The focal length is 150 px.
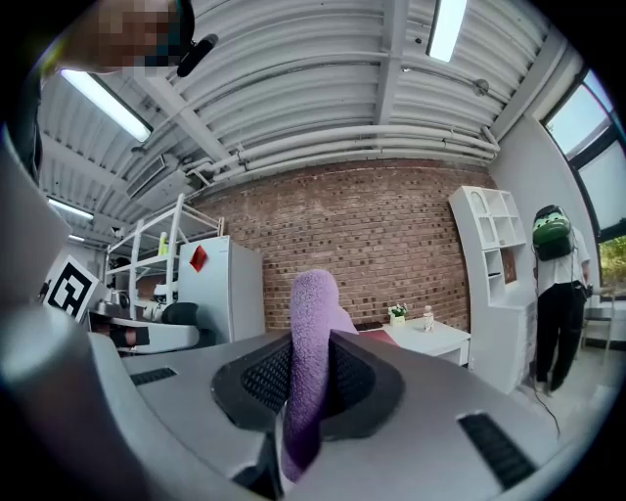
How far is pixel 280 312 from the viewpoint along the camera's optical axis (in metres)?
1.37

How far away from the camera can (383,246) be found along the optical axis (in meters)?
1.35

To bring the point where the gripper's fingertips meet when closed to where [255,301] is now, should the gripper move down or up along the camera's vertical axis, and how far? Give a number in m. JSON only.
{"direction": "down", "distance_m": 0.346}

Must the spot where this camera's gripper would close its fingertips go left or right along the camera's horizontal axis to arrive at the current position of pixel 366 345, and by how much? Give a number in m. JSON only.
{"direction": "right", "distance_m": 0.038}

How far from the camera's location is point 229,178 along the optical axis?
5.111 feet

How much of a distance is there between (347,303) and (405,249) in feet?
2.54

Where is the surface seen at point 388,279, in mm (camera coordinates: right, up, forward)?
(705, -221, 1287)

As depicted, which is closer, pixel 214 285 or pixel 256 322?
pixel 214 285

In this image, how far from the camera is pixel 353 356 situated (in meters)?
0.07

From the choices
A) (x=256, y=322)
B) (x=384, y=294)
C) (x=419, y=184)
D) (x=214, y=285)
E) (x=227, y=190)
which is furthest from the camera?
(x=227, y=190)

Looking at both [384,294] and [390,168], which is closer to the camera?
[384,294]

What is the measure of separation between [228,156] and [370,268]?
2218 millimetres

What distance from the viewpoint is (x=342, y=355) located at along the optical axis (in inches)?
3.04

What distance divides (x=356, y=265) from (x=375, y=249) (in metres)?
0.24

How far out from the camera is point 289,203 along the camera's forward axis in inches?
61.92

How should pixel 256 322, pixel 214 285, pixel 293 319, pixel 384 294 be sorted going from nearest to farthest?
pixel 293 319, pixel 214 285, pixel 256 322, pixel 384 294

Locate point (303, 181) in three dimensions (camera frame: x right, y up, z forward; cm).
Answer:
(-11.2, 85.8, 160.0)

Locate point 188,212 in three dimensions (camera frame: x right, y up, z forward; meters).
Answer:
(-1.209, 0.415, 1.149)

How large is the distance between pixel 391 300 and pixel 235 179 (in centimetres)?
229.9

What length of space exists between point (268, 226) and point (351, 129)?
1.30 meters

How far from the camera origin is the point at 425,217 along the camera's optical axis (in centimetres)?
132.9

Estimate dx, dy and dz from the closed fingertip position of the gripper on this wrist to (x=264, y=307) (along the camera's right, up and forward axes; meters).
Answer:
(-0.484, -0.471, 1.298)

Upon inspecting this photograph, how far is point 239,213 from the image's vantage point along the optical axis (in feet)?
5.42

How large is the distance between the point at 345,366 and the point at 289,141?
166.0 cm

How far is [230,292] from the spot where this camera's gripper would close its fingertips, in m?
0.95

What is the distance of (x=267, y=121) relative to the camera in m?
1.32
